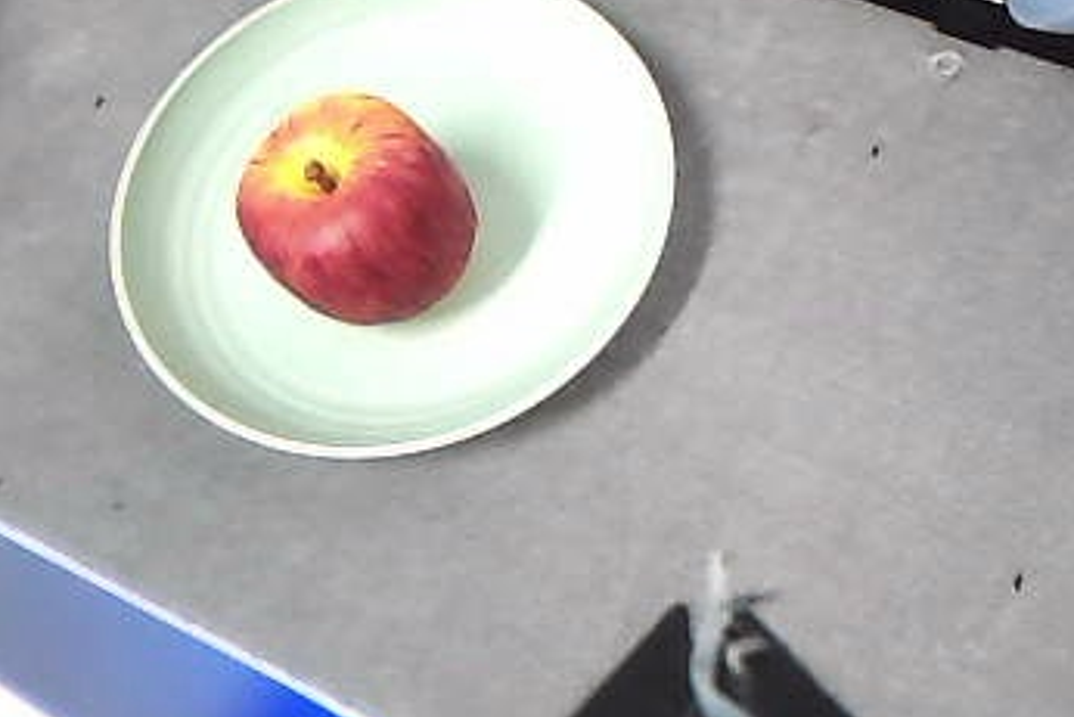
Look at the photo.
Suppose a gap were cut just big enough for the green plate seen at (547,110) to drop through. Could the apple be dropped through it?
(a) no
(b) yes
b
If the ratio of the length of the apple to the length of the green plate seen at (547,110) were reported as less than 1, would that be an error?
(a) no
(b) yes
a
